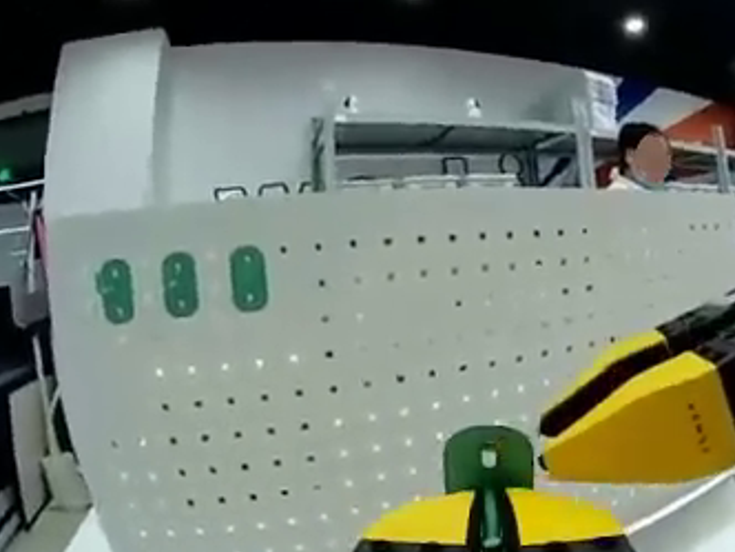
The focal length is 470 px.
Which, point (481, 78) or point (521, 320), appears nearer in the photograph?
point (521, 320)

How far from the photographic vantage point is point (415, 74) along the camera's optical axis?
9.572 feet

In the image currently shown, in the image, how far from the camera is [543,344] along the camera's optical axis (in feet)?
1.22

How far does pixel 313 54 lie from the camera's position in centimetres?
276.7

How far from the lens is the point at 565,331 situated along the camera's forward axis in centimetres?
37.6

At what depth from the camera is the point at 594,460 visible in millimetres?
94

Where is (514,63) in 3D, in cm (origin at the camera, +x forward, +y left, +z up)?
(308.5, -102.2, 158.5)

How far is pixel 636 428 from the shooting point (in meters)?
0.09

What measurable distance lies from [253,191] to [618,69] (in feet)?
10.14

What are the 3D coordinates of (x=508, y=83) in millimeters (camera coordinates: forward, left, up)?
(3063, -960, 1399)

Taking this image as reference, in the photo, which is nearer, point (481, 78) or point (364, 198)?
point (364, 198)

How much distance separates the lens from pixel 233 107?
2.67 metres

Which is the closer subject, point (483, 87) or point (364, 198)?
point (364, 198)

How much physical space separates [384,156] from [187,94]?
1.32m

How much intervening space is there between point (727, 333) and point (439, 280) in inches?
10.56

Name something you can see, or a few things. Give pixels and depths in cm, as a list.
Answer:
- green hook assembly (485, 464): 12.0 cm
- white perforated mounting plate (404, 395): 34.9 cm

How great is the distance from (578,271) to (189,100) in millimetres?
2788

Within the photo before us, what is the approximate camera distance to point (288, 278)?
333mm
